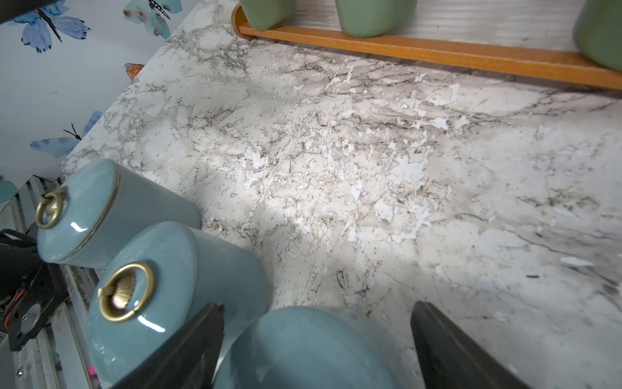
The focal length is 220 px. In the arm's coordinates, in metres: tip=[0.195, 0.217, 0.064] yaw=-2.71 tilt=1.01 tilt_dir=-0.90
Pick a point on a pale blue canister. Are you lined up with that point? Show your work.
Pale blue canister: pixel (178, 269)
Spot straight below the gripper: (351, 320)
Gap right in the image ≈ -0.070 m
Gap up in the image ≈ 0.019 m
Image right, in the arm's axes = (cos(yaw), sin(yaw)) = (cos(-2.71), sin(-2.71)) = (-0.908, -0.418)
Image up, in the arm's axes = (-sin(yaw), cos(yaw)) = (0.418, -0.908)
Move = gap right * image right + gap up * image up = -0.070 * (-0.908, -0.418) + 0.019 * (0.418, -0.908) = (0.072, 0.012) m
New position = tip + move = (0.195, 0.217) + (0.072, 0.012) = (0.267, 0.229) m
Length of the move = sqrt(0.072^2 + 0.012^2) = 0.073 m
Lined up (within 0.02 m)? 0.073 >= 0.02, so no
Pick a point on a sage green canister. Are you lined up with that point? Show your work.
Sage green canister: pixel (368, 18)
Spot straight below the gripper: (351, 320)
Gap right in the image ≈ 0.044 m
Gap up in the image ≈ 0.226 m
Image right, in the arm's axes = (cos(yaw), sin(yaw)) = (cos(-2.71), sin(-2.71)) = (-0.908, -0.418)
Image up, in the arm's axes = (-sin(yaw), cos(yaw)) = (0.418, -0.908)
Move = gap right * image right + gap up * image up = 0.044 * (-0.908, -0.418) + 0.226 * (0.418, -0.908) = (0.055, -0.224) m
New position = tip + move = (0.195, 0.217) + (0.055, -0.224) = (0.250, -0.007) m
Length of the move = sqrt(0.055^2 + (-0.224)^2) = 0.231 m
Lined up (within 0.02 m)? 0.231 >= 0.02, so no
